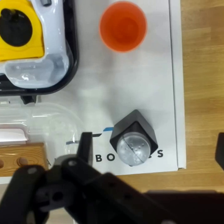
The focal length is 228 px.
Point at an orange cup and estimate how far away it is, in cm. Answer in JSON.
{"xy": [123, 26], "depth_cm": 22.8}
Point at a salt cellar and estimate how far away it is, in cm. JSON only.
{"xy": [133, 139], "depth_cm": 20.0}
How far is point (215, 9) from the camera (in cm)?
32.4
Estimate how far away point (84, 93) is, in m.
0.259
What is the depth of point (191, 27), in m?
0.333
